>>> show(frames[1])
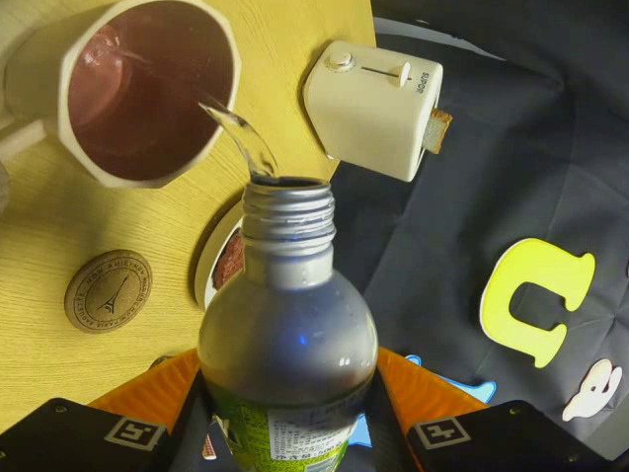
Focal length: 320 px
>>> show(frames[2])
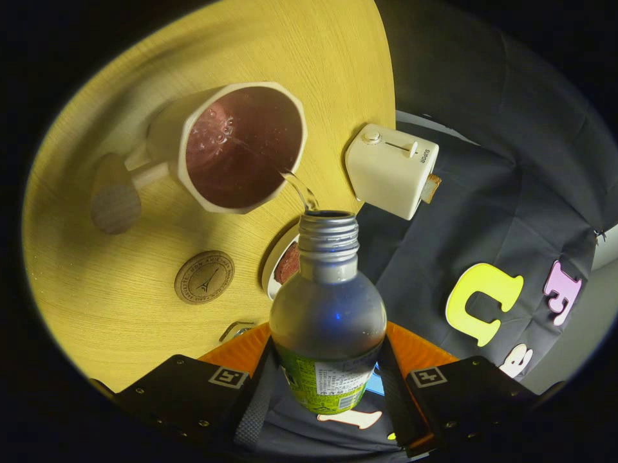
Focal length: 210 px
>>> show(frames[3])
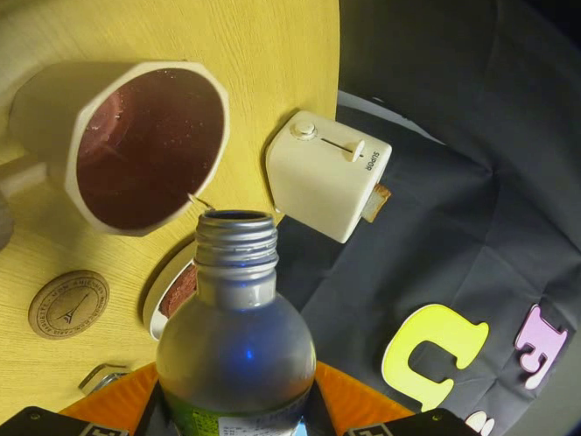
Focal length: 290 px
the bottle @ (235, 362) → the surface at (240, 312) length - 0.8 inches
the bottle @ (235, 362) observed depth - 3.1 inches
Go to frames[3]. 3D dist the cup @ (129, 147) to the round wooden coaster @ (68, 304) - 7.5 inches
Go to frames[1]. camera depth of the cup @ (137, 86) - 5.4 inches
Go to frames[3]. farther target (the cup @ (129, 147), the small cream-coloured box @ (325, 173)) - The small cream-coloured box
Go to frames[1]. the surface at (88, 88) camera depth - 4.9 inches
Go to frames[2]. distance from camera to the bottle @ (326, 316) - 3.4 inches
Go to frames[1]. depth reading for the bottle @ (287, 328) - 3.5 inches
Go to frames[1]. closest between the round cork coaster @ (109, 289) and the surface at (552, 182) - The round cork coaster @ (109, 289)
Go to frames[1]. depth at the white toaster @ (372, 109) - 13.7 inches
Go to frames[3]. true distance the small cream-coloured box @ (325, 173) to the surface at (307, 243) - 15.2 inches
